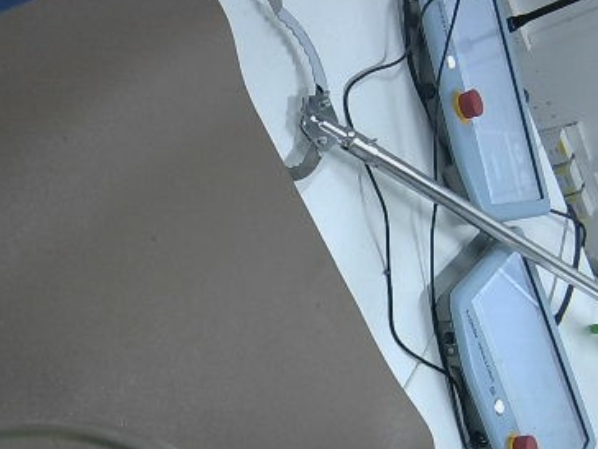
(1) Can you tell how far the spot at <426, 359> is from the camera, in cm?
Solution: Roughly 72.3 centimetres
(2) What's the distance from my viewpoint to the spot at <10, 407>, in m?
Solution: Roughly 0.278 metres
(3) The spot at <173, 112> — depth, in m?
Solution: Roughly 0.387 metres
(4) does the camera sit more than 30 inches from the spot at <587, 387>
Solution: Yes
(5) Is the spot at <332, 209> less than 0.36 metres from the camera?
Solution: No
